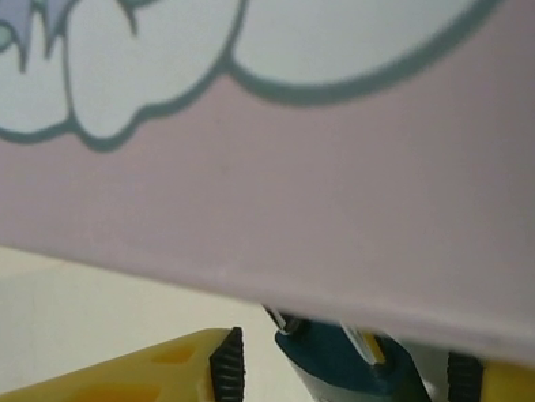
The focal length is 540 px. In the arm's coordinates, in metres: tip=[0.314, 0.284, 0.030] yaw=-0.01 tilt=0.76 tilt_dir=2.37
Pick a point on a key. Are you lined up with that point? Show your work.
Key: pixel (361, 378)
Where the gripper would land if it went straight down: (394, 333)
Gap right in the image ≈ 0.010 m (as if seen from straight overhead; perspective puts the point's pixel left of the landing spot)
Gap up in the image ≈ 0.001 m
Image right, in the arm's axes = (cos(yaw), sin(yaw)) = (cos(-0.01), sin(-0.01)) = (1.000, -0.010)
Image up, in the arm's axes = (-sin(yaw), cos(yaw)) = (0.010, 1.000)
Move = gap right × image right + gap up × image up = 0.010 × (1.000, -0.010) + 0.001 × (0.010, 1.000) = (0.010, 0.001) m
New position = tip + move = (0.314, 0.284) + (0.010, 0.001) = (0.324, 0.285) m
Distance to move = √(0.010² + 0.001²) = 0.010 m
Lined up (within 0.02 m)? 0.010 < 0.02, so yes
